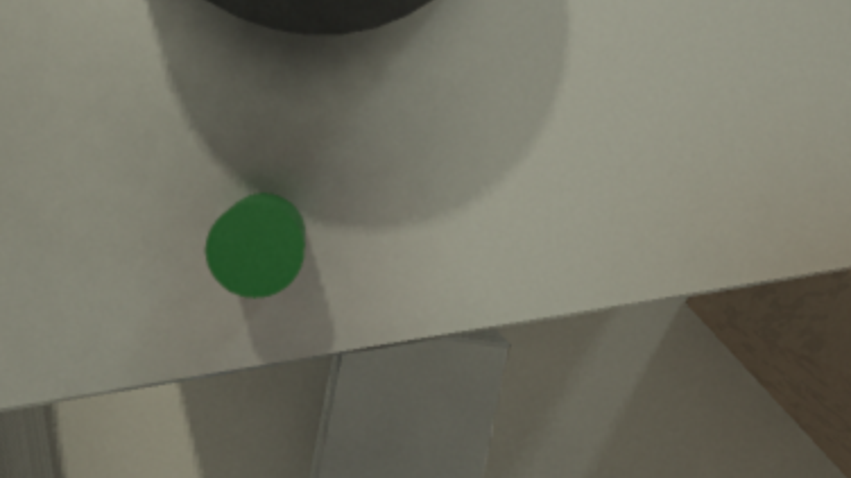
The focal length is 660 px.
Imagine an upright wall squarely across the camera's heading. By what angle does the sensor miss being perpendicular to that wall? 13°
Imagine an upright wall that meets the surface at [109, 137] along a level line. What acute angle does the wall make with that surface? 90°
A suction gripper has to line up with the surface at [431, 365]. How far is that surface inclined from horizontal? 0°
